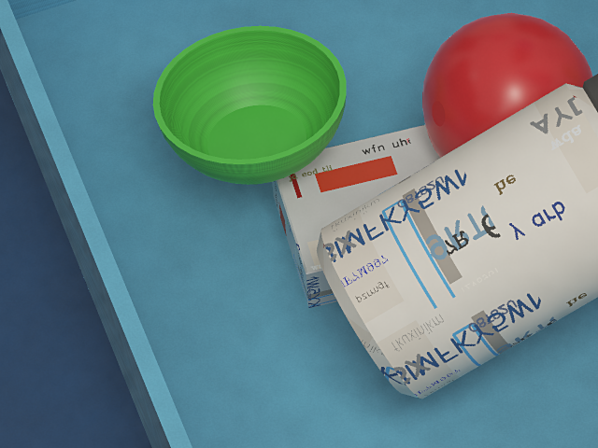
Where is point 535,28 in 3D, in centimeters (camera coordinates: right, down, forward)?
(10.6, -8.8, 107.1)

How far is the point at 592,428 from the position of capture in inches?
41.47

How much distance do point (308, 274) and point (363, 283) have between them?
0.081m

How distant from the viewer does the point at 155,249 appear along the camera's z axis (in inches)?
44.16

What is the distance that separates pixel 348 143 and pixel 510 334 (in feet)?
0.496

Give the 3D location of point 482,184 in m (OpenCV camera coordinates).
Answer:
(0.077, -0.017, 0.995)

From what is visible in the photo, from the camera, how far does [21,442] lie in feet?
3.503

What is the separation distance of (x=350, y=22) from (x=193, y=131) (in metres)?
0.124

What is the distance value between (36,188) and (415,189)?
22.4 centimetres

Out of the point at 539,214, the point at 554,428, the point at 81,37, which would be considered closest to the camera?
the point at 539,214

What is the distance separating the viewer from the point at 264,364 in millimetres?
1082

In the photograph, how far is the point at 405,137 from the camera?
1.116m

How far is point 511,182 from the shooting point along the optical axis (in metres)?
0.990

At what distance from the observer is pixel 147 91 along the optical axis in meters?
1.178

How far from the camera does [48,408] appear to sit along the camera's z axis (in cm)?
107.8

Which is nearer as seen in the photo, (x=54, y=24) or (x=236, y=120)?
(x=236, y=120)

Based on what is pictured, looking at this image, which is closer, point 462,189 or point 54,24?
point 462,189
